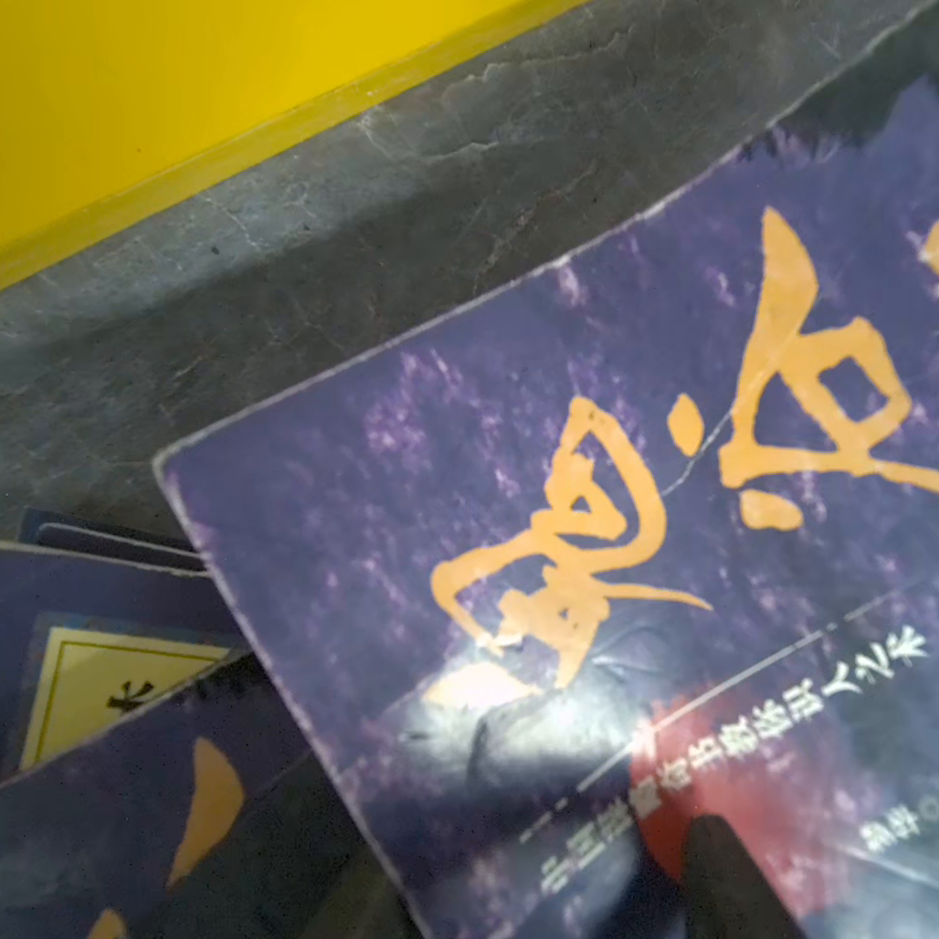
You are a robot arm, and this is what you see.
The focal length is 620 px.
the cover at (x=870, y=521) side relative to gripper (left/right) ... right
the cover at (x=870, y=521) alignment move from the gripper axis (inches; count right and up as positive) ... 2.0, 1.7
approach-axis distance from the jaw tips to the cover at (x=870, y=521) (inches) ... 0.9
